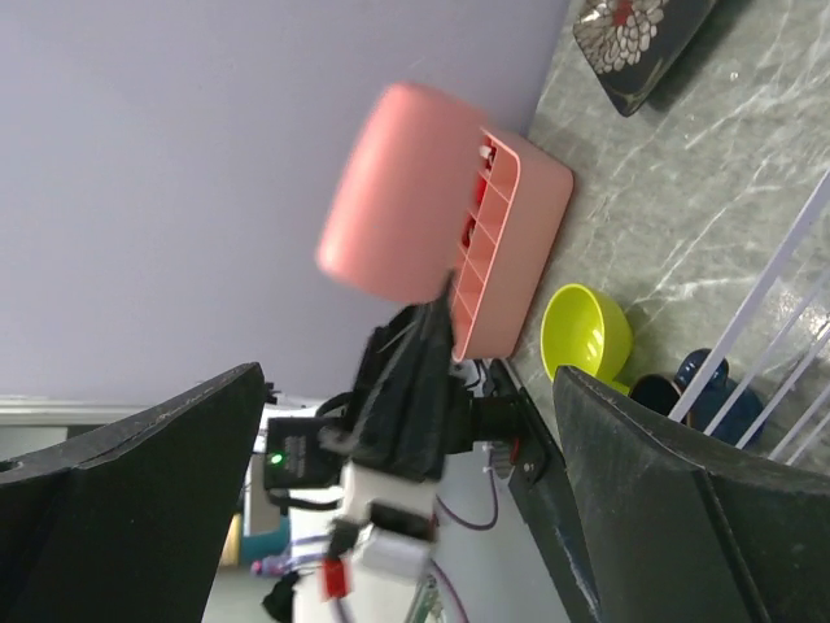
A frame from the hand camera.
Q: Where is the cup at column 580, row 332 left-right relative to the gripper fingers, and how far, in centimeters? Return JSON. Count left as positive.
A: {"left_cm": -17.3}
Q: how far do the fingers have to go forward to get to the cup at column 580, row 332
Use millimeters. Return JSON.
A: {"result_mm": 256}
